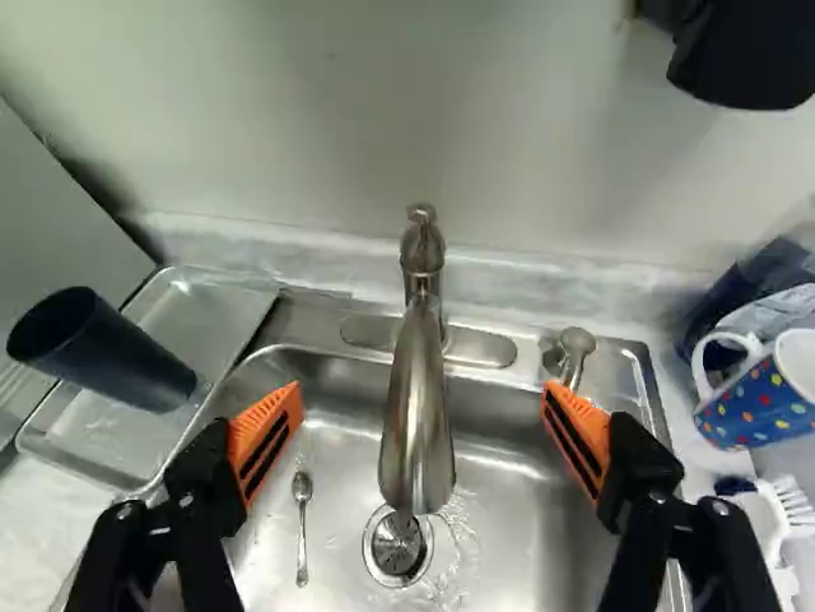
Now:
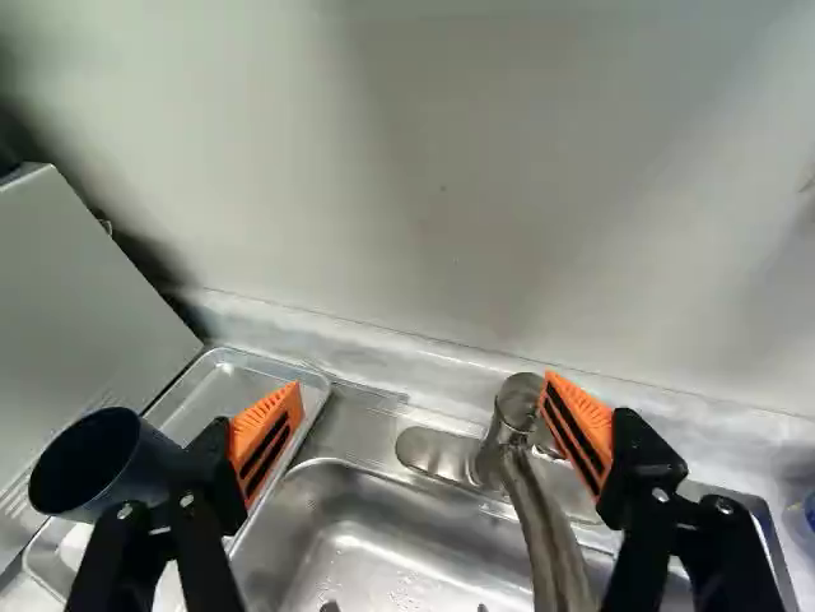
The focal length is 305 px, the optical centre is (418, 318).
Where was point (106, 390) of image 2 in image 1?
hidden
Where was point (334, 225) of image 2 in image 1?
[249, 116]
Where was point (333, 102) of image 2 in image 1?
out of view
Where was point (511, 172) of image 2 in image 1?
[384, 38]
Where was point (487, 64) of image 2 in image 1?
out of view
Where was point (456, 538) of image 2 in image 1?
hidden
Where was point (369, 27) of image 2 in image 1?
out of view
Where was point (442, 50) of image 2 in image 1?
out of view
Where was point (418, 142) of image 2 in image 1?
[301, 15]
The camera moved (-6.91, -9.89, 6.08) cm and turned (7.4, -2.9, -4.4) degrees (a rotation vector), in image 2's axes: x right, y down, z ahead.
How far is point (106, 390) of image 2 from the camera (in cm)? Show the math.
Same point in image 1: hidden, so can't triangulate
Depth by eye ≈ 36.9 cm
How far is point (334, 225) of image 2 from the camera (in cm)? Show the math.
Same point in image 1: (249, 116)
Lens distortion: small
Without the rotation = (249, 116) rotated by (-7.4, 2.9, 4.4) degrees = (293, 162)
Parallax in y = 162 - 225 = -63 px
Pixels from centre = 162 - 318 = -156 px
Depth = (focal length * move down - pixels from centre * move ahead) / parallax = (305 * (-9.89) - (-156) * 6.08) / (-63) = (-3016.45 - (-948.48)) / (-63) = -2067.97 / (-63) = 32.8 cm
